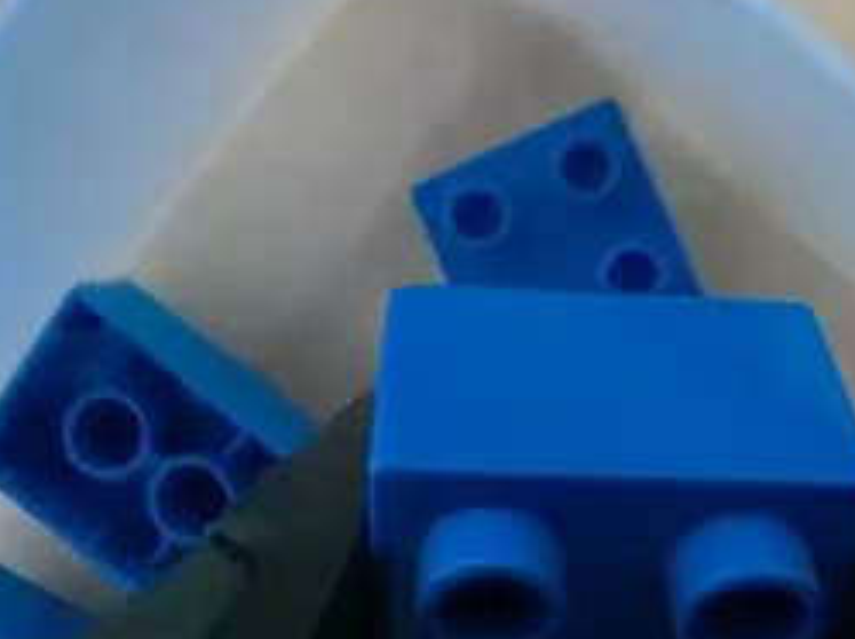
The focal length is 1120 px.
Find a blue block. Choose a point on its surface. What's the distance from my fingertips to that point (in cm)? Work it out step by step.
Where the fingertips would meet: pixel (567, 452), depth: about 11.0 cm
Blue block: pixel (619, 448), depth: about 7.3 cm
Forward = object depth - fingertip depth = 7.3 - 11.0 = -3.7 cm
Right of the fingertips: about 0.0 cm
Down from the fingertips: about -0.6 cm
Distance = sqrt(forward^2 + right^2 + down^2) = sqrt((-3.7)^2 + 0.0^2 + (-0.6)^2) = 3.7 cm
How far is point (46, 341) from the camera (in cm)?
16.0
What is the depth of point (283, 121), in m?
0.18
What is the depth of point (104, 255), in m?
0.19
